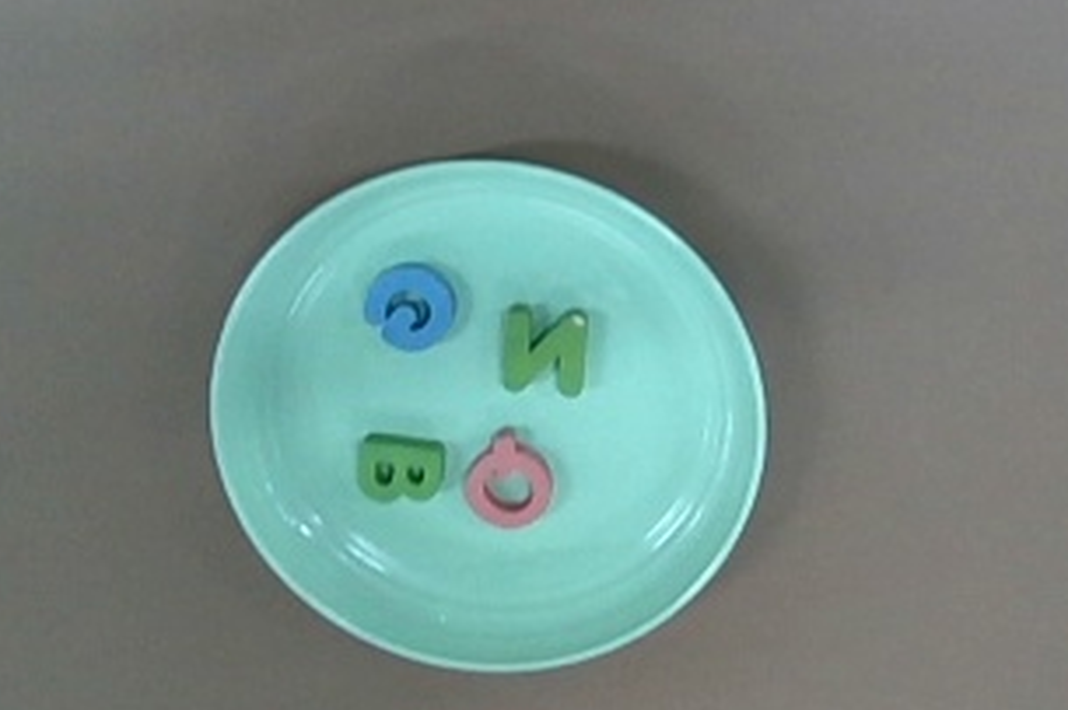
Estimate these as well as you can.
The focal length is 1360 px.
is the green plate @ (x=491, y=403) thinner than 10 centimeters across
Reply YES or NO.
NO.
